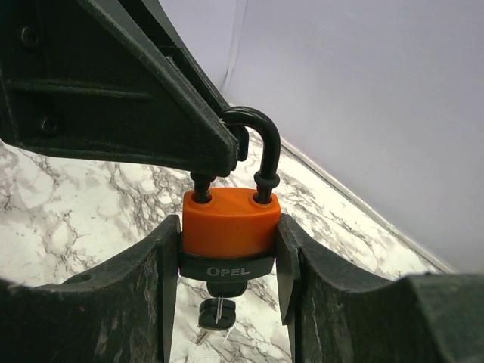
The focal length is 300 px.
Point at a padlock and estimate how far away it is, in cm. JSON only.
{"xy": [229, 222], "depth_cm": 12.4}
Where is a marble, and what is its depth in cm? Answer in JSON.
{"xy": [72, 213], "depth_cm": 44.7}
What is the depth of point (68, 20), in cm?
9.5
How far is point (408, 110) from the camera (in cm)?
55.1
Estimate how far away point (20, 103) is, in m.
0.102
